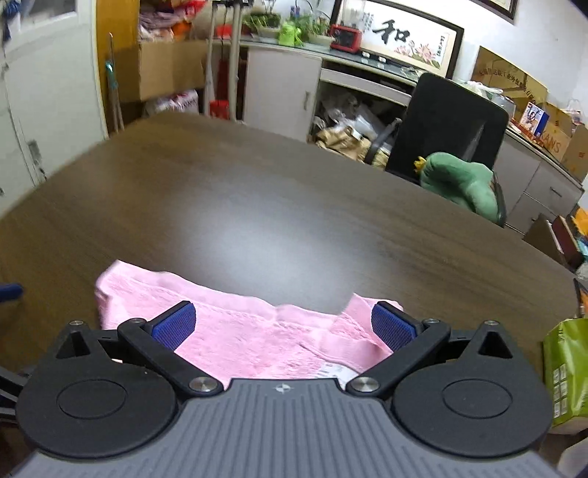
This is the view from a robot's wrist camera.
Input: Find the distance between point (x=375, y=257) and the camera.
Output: 30.5 cm
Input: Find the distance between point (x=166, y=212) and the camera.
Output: 30.8 cm
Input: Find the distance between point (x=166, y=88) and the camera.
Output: 128.3 cm
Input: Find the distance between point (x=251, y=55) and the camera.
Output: 125.4 cm
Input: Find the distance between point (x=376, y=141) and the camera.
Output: 87.7 cm
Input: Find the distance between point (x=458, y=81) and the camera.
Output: 131.8 cm
